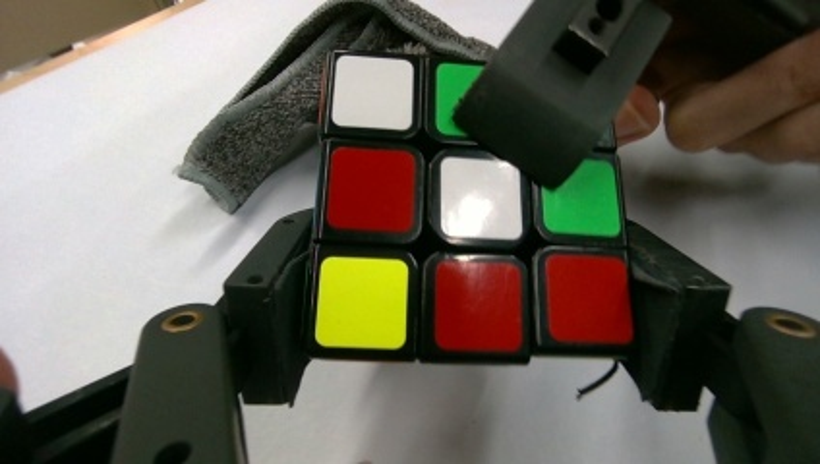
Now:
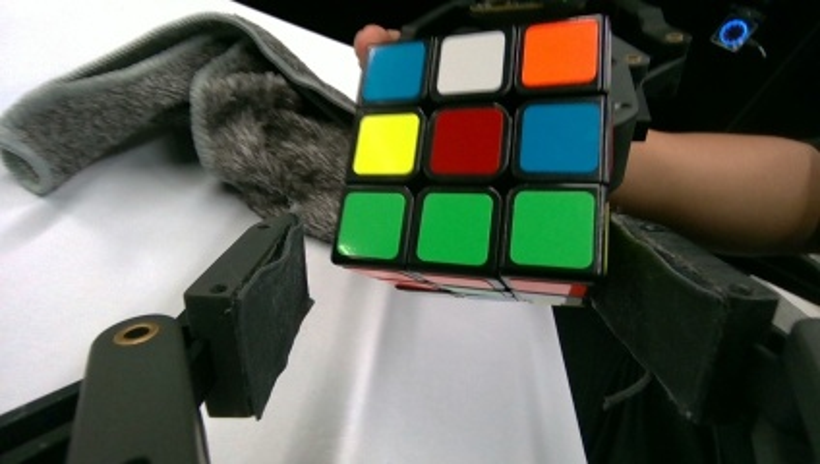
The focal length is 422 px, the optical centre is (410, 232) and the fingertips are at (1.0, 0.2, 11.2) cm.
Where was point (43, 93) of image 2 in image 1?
[212, 124]
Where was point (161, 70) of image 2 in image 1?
[302, 73]
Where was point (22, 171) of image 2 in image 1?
[216, 194]
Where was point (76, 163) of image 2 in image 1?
[253, 178]
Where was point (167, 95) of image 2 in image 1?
[311, 97]
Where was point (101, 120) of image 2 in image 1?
[262, 136]
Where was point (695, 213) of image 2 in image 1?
out of view
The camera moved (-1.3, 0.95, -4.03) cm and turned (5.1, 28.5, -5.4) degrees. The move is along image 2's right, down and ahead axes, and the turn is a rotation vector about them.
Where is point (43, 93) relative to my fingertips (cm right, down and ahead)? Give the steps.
In image 1: (212, 124)
Lens distortion: small
With the camera's turn undone = (212, 124) rotated by (-5.1, -28.5, 5.4) degrees = (-130, 81)
Disparity in x = -130 - 43 = -173 px
Pixels from centre = -130 - 410 = -540 px
Depth = (focal length * move right - pixels from centre * move ahead) / disparity = (422 * (-1.3) - (-540) * (-4.03)) / (-173) = (-548.6 - 2176.2) / (-173) = -2724.8 / (-173) = 15.8 cm
Right of the camera ~ -13.9 cm
Down from the camera ~ -5.3 cm
From the fingertips = (right, down, depth) - fingertips = (-13.9, -5.3, 15.8) - (1.0, 0.2, 11.2) = (-14.9, -5.5, 4.6) cm
Between the fingers? no
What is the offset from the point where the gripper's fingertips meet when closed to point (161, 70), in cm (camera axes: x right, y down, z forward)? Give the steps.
In image 1: (302, 73)
Lens distortion: small
With the camera's turn undone = (302, 73) rotated by (-5.1, -28.5, 5.4) degrees = (50, 52)
Disparity in x = 50 - 161 = -111 px
Pixels from centre = 50 - 410 = -360 px
Depth = (focal length * move right - pixels from centre * move ahead) / disparity = (422 * (-1.3) - (-360) * (-4.03)) / (-111) = (-548.6 - 1450.8) / (-111) = -1999.4 / (-111) = 18.0 cm
Right of the camera = (x - centre x) * depth / focal length = (161 - 410) * 18.0 / 422 = -10.6 cm
Down from the camera = (y - centre y) * depth / focal length = (70 - 232) * 18.0 / 422 = -6.9 cm
From the fingertips = (right, down, depth) - fingertips = (-10.6, -6.9, 18.0) - (1.0, 0.2, 11.2) = (-11.6, -7.1, 6.8) cm
Between the fingers? no
